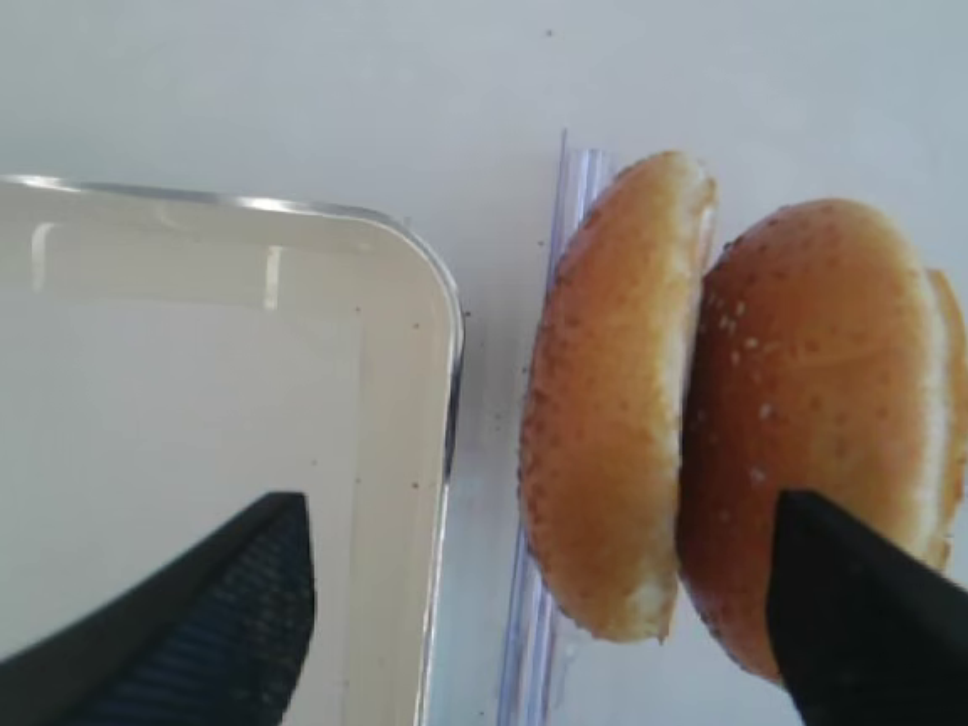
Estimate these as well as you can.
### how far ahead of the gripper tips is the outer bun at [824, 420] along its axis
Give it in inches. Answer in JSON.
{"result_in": 0.4}

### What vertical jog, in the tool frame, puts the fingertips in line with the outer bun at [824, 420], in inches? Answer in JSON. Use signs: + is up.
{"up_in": 0.6}

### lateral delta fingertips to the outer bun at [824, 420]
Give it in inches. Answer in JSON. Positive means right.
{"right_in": 1.7}

